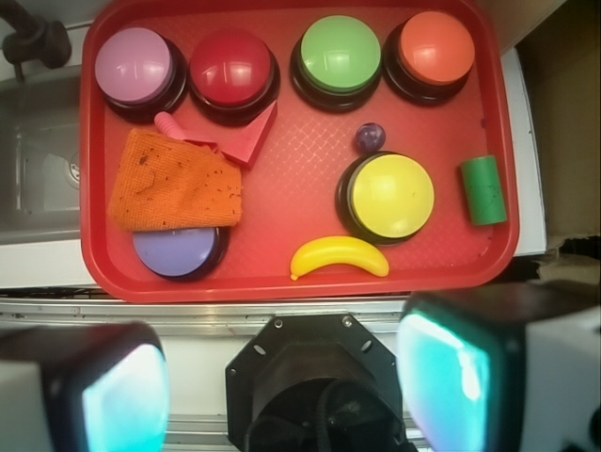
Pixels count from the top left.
<question>Compute the depth of pixel 227,172 in camera coordinates. Report lengths in centimeters. A rough figure will do.</question>
<answer>Close to 26cm.</answer>
<question>Camera-to-yellow button located at 392,196 range (centimeters)? A rough figure will do.</question>
<answer>Estimated at 26cm.</answer>
<question>Judge whether pixel 134,181 lies more than 9cm away from the camera. (Y/N)</question>
<answer>Y</answer>
<question>Please compute the straight-line distance between the red tray located at 281,273 and the yellow button located at 392,196. Report lengths in centimeters. A rough figure will do.</question>
<answer>They're about 12cm apart.</answer>
<question>Checking: how far is the purple button located at 175,252 from my camera right now (centimeters)? A rough figure will do.</question>
<answer>Close to 26cm.</answer>
<question>Which is nearer to us in this shot, the red tray located at 281,273 or the orange cloth located at 175,185?</question>
<answer>Looks like the orange cloth.</answer>
<question>Kindly provide the distance between the orange cloth located at 175,185 and the purple button located at 175,252. Report lengths in centimeters. A rough figure will do.</question>
<answer>Close to 6cm.</answer>
<question>What distance separates pixel 150,27 from the camera (centimeters)? A rough figure will do.</question>
<answer>The depth is 30cm.</answer>
